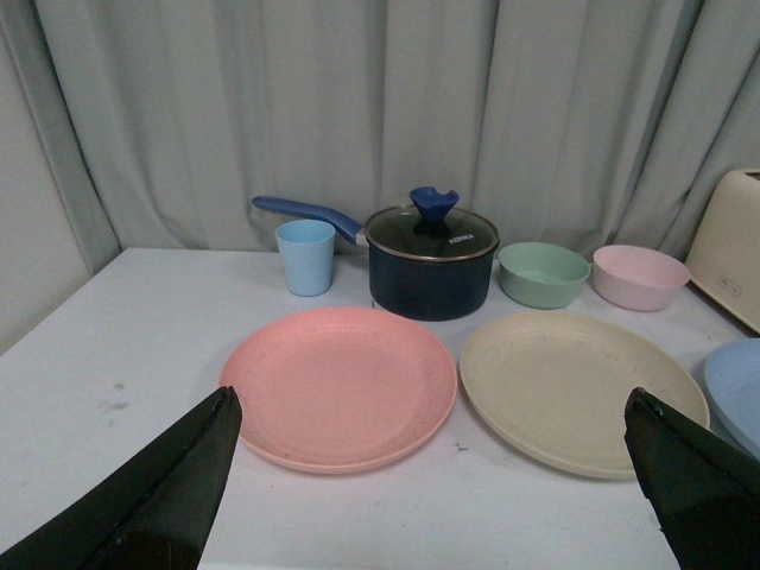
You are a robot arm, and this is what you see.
Prompt: Camera view: the pink plate near x=344, y=388 left or right of the gripper?
Response: Left

Prompt: Say the depth of the pink plate near x=344, y=388.
Response: 18.6 in

